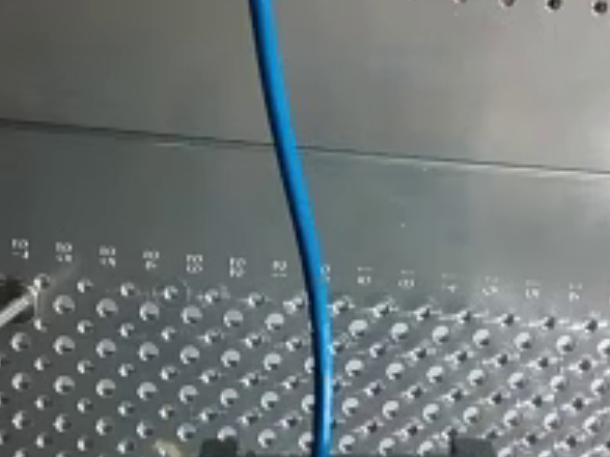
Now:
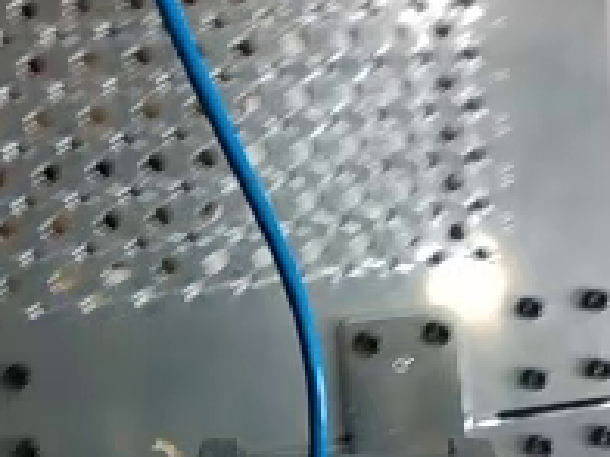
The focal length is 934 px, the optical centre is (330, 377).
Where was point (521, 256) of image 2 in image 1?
out of view
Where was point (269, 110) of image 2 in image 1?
out of view
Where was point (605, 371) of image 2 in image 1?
out of view
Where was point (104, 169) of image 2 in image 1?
out of view
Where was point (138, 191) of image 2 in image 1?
out of view
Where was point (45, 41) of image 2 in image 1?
out of view
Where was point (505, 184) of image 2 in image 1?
out of view
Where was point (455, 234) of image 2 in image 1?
out of view
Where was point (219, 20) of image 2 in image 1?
out of view
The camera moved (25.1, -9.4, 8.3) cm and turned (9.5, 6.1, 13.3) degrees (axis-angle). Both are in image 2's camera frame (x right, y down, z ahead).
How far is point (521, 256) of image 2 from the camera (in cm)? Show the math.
Match in image 1: out of view, so can't triangulate
Depth ≈ 39.4 cm
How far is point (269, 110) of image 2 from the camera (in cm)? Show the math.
Match in image 1: out of view, so can't triangulate
Depth ≈ 36.9 cm
